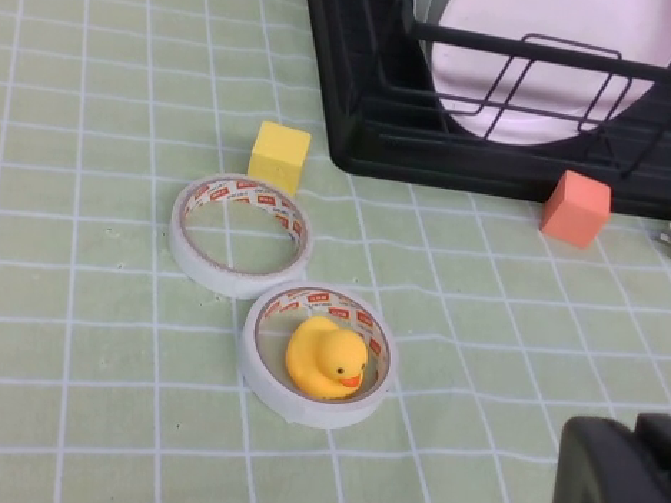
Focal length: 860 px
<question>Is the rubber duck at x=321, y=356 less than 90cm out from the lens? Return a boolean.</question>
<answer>true</answer>
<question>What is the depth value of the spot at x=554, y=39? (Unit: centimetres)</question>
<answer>65.9</answer>
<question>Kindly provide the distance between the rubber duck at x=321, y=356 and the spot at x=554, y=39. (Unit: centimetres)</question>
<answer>32.7</answer>
